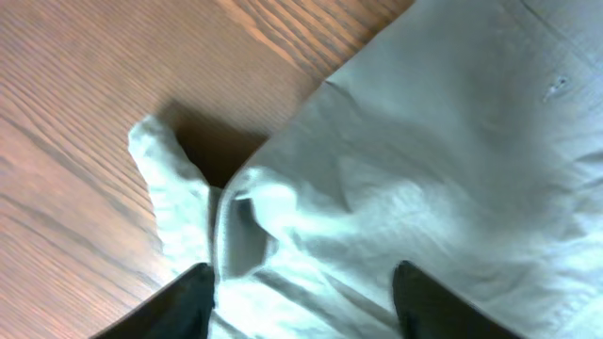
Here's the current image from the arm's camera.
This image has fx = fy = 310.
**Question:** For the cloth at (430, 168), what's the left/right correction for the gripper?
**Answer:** Right 101 mm

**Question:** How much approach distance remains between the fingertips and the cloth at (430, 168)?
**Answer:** 149 mm

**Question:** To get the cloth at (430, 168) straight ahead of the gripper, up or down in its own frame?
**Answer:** Down

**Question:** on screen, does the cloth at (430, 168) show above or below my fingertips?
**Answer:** Above

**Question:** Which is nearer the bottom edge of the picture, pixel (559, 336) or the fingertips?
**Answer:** Pixel (559, 336)

